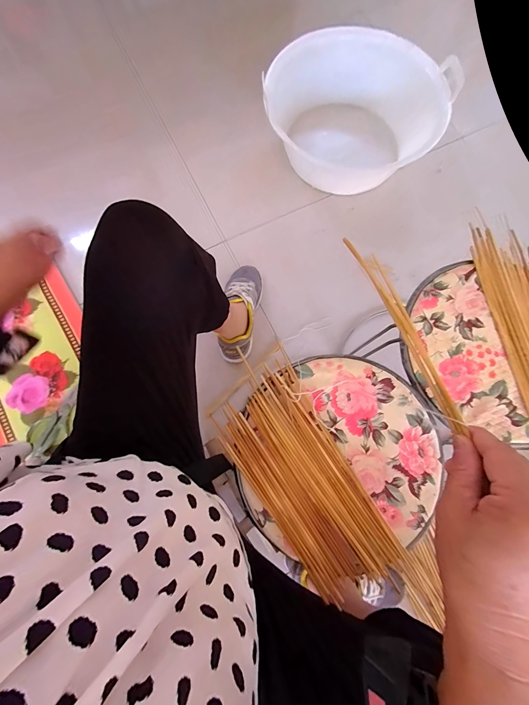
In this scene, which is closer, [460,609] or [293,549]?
[460,609]

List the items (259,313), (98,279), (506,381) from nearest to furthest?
(98,279) → (506,381) → (259,313)

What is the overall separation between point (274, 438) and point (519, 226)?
3.163ft

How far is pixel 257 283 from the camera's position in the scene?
0.754m

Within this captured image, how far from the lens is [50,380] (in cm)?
73.8

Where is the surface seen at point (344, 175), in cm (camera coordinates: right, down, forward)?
(22.0, -48.7, 82.0)

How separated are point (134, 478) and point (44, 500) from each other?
98mm

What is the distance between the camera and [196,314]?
431 millimetres

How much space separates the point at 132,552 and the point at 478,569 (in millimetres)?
233

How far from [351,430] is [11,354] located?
466 millimetres

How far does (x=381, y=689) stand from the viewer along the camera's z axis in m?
0.199

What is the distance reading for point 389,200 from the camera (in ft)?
2.832

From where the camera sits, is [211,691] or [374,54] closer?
[211,691]

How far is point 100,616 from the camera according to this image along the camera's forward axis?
0.183 m

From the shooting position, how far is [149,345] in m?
0.416

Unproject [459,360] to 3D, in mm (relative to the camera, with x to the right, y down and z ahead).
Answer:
(289, 11, 443)

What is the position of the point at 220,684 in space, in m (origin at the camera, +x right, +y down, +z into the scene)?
(-0.031, 0.233, 0.210)

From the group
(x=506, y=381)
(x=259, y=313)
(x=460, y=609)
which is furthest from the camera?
(x=259, y=313)

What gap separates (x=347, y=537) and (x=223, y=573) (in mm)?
170

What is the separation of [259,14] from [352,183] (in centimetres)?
116.6

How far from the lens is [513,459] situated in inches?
7.27

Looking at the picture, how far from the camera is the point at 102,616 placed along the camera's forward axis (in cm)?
18.3
